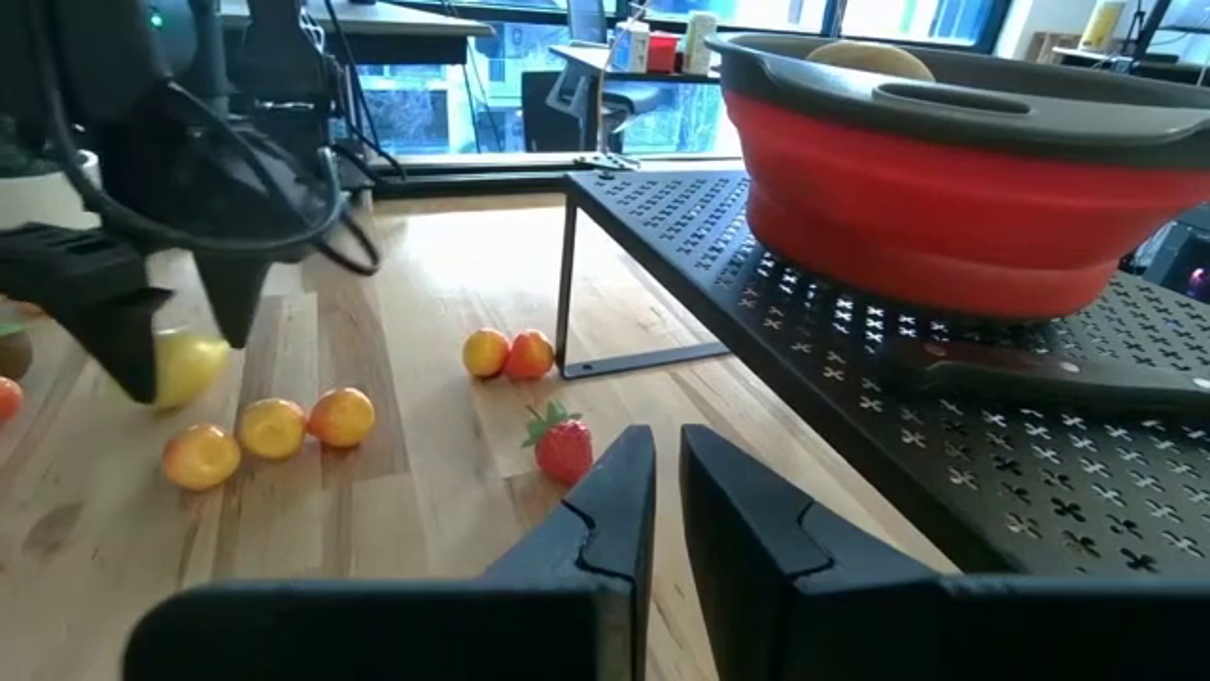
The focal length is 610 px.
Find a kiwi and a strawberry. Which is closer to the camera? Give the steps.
Kiwi: pixel (872, 57), depth ~ 25.3 cm
Strawberry: pixel (560, 437), depth ~ 31.7 cm
Compare the depths: 25.3 < 31.7
Closer: kiwi
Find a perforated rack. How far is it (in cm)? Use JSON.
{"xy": [1052, 490], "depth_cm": 14.4}
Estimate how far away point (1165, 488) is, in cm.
14.9
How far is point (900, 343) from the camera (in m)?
0.174
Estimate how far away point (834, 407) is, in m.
0.168
